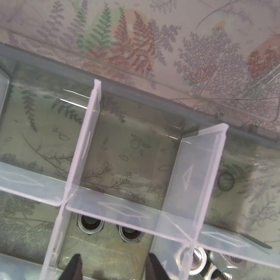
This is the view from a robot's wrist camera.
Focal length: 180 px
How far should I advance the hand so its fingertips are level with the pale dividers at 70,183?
1.8 centimeters
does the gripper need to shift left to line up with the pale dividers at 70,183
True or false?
True
